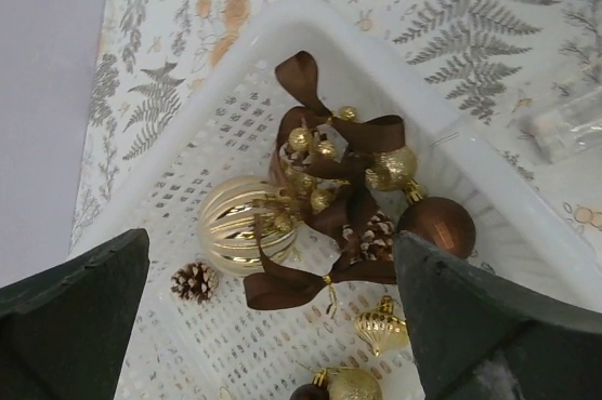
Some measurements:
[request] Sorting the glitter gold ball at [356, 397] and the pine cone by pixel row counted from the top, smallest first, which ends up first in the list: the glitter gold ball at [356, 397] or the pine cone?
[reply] the pine cone
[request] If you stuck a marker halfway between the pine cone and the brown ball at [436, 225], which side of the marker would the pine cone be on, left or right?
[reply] left
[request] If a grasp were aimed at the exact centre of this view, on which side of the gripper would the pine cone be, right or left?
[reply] left
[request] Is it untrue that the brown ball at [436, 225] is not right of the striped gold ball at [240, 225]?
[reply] yes
